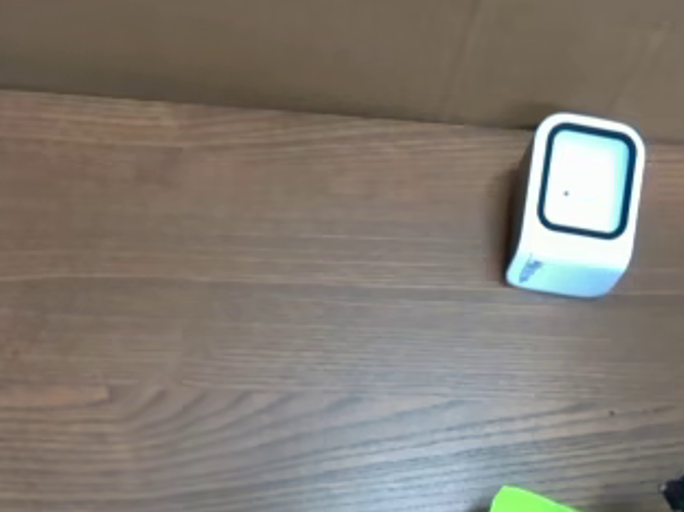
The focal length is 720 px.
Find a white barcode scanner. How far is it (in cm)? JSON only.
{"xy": [581, 168], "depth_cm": 55.0}
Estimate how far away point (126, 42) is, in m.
0.560
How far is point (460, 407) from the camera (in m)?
0.559
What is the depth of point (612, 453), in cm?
56.4
